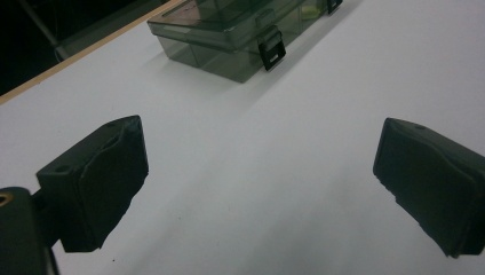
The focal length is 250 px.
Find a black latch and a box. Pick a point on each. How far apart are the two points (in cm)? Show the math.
Black latch: pixel (271, 49), depth ~ 22.4 cm
Box: pixel (227, 37), depth ~ 19.5 cm
Offset across the image ~ 3.9 cm
Depth offset = 22.4 - 19.5 = 2.9 cm
Total distance = sqrt(offset across the image**2 + depth offset**2) = sqrt(3.9**2 + 2.9**2) = 4.9 cm
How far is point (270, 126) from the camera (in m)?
0.184
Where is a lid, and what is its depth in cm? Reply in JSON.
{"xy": [217, 24], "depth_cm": 20.7}
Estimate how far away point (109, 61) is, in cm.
33.7
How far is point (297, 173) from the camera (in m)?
0.152
